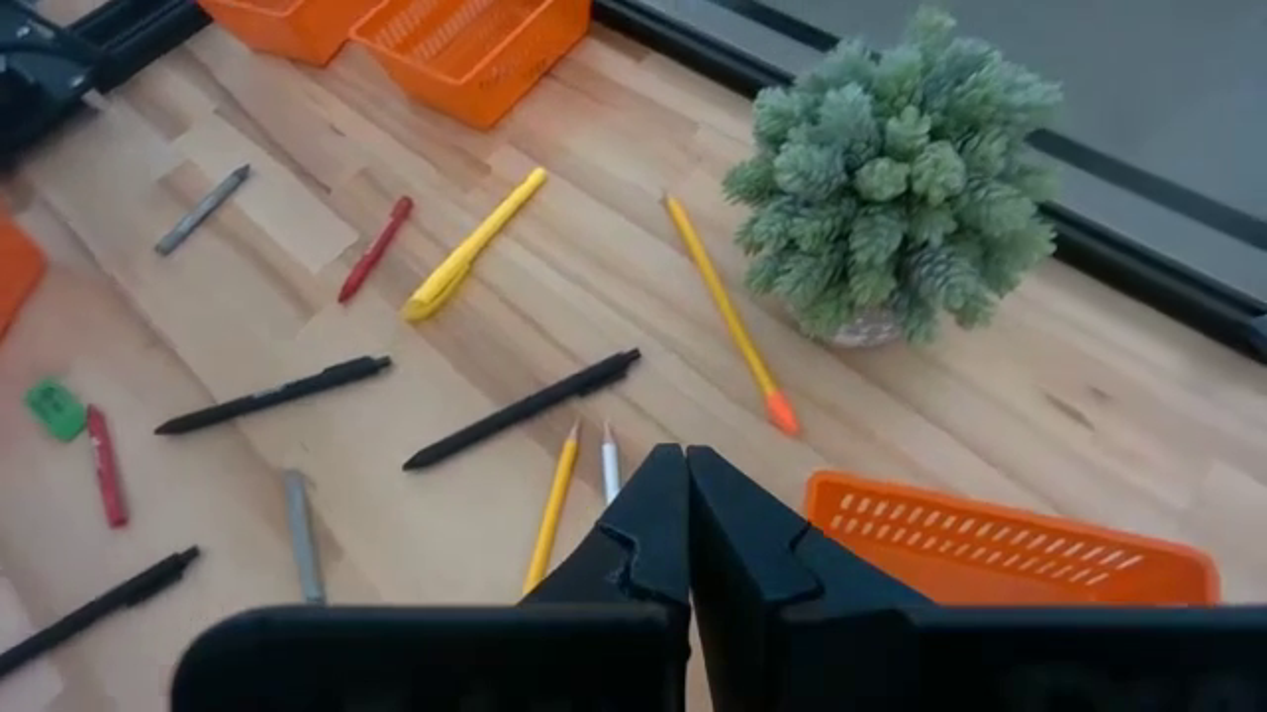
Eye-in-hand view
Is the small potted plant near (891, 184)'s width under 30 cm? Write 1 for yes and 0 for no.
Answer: 1
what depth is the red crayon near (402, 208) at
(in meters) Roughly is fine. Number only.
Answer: 0.44
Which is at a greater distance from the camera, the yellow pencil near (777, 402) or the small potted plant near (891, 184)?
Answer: yellow pencil
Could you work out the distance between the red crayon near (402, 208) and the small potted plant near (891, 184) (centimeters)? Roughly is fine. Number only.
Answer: 32
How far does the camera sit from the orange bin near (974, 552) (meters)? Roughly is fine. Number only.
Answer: 0.29
